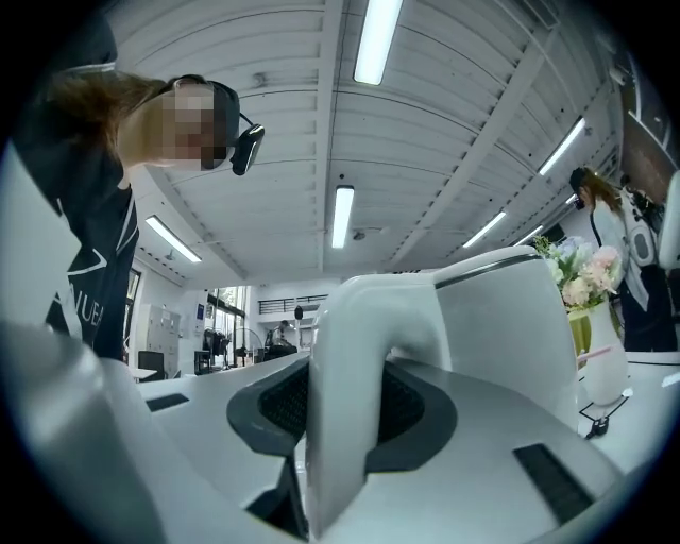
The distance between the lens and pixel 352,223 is 272.9 centimetres.
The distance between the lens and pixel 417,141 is 146.7 centimetres.
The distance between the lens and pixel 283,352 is 318.8 centimetres.
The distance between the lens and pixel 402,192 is 219.6 centimetres.
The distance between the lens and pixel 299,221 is 247.2 centimetres.
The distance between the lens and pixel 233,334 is 488.1 centimetres.
